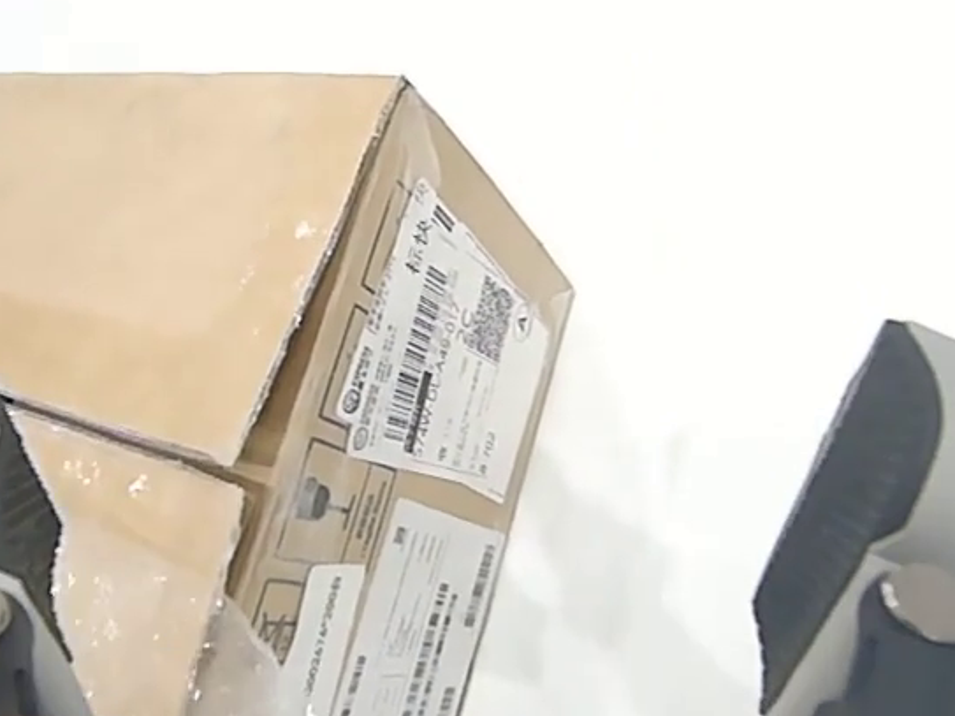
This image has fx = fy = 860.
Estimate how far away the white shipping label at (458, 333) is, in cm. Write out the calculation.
Actual span ≈ 7.9 cm
Opposite edges: (416, 470), (484, 250)
Span in the image = √((484 - 416)² + (470 - 250)²) = 230 px
Depth = focal length × actual span / span in the image = 860 × 7.9 / 230 = 29.5 cm
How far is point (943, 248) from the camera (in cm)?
32.2
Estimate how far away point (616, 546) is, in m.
0.338
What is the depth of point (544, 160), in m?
0.405
